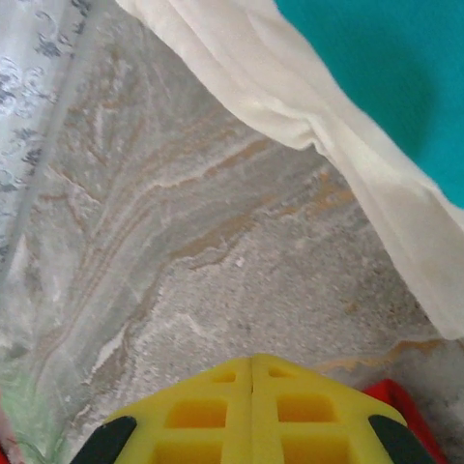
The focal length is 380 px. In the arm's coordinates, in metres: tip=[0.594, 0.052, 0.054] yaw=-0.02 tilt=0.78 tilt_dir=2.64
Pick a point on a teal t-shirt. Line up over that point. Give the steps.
Teal t-shirt: at (453, 76)
Going straight down, the gripper lands at: (316, 338)
Error right in the picture ≈ 0.047 m
Error up in the picture ≈ 0.058 m
Picture right, in the arm's axes = (cos(yaw), sin(yaw)) = (cos(-0.02), sin(-0.02)) = (1.000, -0.020)
Picture up, in the arm's axes = (-sin(yaw), cos(yaw)) = (0.020, 1.000)
Move = error right * picture right + error up * picture up = 0.047 * (1.000, -0.020) + 0.058 * (0.020, 1.000) = (0.048, 0.057) m
Target = tip + move = (0.594, 0.052) + (0.048, 0.057) = (0.642, 0.109) m
Length of the move = sqrt(0.048^2 + 0.057^2) = 0.075 m
Lined up before moving (within 0.02 m)? 0.075 >= 0.02, so no
